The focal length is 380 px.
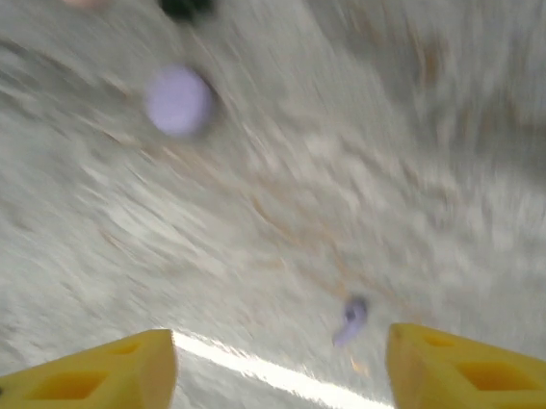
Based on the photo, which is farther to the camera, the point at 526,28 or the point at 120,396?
the point at 526,28

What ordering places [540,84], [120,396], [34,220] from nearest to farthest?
[120,396]
[540,84]
[34,220]

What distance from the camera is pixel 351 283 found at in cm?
24.7

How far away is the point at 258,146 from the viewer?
0.270 metres

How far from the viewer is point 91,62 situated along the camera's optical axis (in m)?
0.320

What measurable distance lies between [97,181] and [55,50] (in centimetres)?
12.9

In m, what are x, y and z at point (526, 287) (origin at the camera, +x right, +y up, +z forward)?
(0.148, -0.048, 0.217)

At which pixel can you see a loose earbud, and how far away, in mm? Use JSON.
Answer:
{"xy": [352, 319], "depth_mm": 245}

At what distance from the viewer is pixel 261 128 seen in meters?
0.271

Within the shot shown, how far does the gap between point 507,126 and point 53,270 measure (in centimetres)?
35.9

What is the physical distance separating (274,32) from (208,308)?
207 mm

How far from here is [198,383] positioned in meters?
0.276

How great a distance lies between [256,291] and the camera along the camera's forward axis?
26.6 centimetres

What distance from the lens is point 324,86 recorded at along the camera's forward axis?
0.258m

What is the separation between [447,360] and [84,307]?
1.015 feet

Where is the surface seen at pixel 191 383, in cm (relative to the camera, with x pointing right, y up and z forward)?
(-6.0, -13.2, 27.8)

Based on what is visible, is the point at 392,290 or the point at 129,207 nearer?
the point at 392,290

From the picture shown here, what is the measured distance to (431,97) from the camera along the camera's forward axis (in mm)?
237
